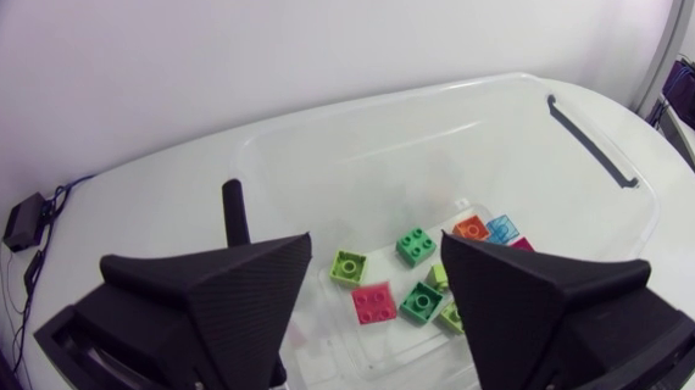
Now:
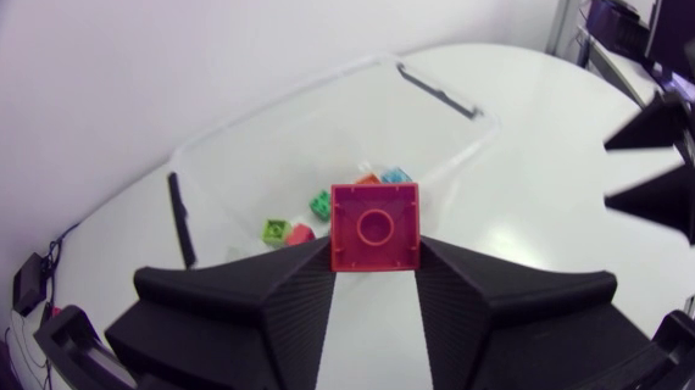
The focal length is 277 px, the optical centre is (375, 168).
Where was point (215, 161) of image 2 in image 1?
[294, 166]
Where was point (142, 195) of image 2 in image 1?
[169, 164]
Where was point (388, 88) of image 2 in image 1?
[525, 120]
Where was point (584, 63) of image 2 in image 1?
[653, 125]
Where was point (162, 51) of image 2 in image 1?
[235, 3]
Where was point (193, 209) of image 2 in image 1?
hidden
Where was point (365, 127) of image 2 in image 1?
[483, 159]
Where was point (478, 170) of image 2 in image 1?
[576, 231]
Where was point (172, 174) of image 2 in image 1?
[227, 180]
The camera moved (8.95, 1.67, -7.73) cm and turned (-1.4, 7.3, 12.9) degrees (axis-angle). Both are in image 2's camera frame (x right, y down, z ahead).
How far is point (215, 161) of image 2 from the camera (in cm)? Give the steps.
Match in image 1: (294, 166)
Lens distortion: too large to triangulate
Estimated depth ≈ 25.8 cm
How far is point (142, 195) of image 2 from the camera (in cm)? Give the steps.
Match in image 1: (169, 164)
Lens distortion: too large to triangulate
Estimated depth ≈ 41.4 cm
